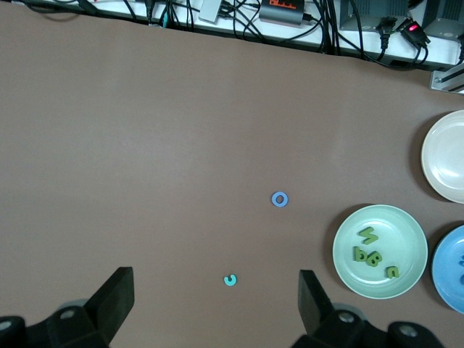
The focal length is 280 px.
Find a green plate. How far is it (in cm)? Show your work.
Pixel: (392, 233)
Edge pixels: (333, 251), (427, 251)
Span in pixels = 427 - 333 = 94 px
Actual span ≈ 19.7 cm
Distance = focal length · actual span / span in pixels = 280 · 19.7 / 94 = 58.7 cm
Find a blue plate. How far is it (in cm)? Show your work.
Pixel: (448, 257)
Edge pixels: (448, 234), (448, 304)
Span in pixels = 304 - 234 = 70 px
Actual span ≈ 14.5 cm
Distance = focal length · actual span / span in pixels = 280 · 14.5 / 70 = 58.0 cm
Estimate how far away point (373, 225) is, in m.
0.605
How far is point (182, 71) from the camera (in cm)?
61.5
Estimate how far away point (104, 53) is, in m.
0.616
